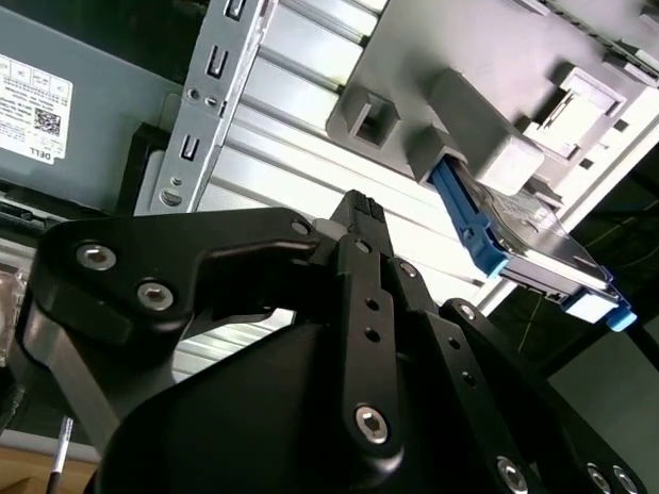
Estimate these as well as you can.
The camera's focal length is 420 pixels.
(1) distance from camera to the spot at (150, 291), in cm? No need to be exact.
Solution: 7 centimeters
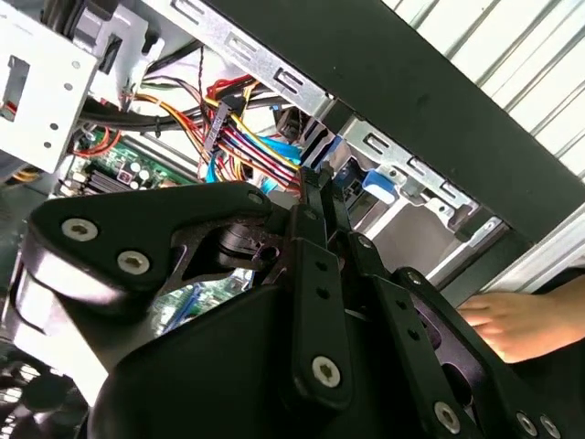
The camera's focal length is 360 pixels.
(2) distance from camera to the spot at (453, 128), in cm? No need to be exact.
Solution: 15 centimeters
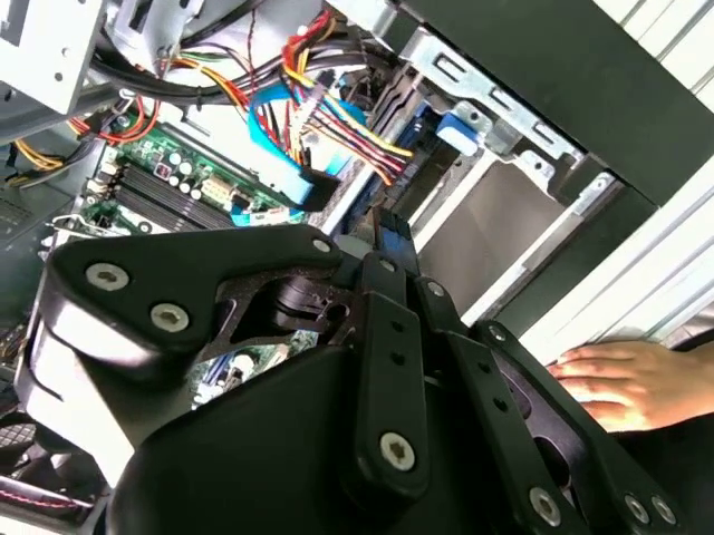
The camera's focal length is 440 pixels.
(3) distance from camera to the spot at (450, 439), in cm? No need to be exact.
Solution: 8 centimeters
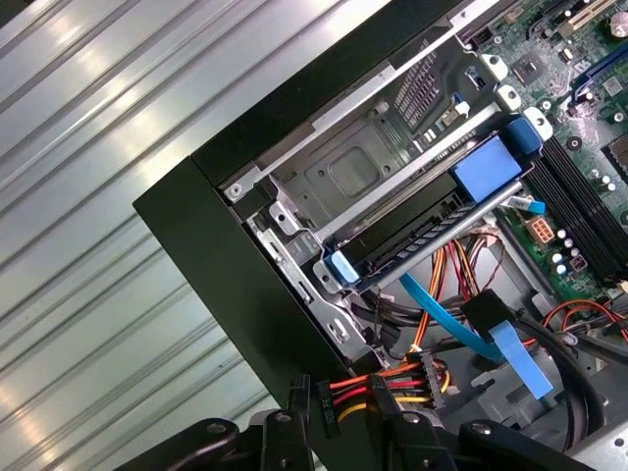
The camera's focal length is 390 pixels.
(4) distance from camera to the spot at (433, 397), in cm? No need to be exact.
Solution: 17 centimeters
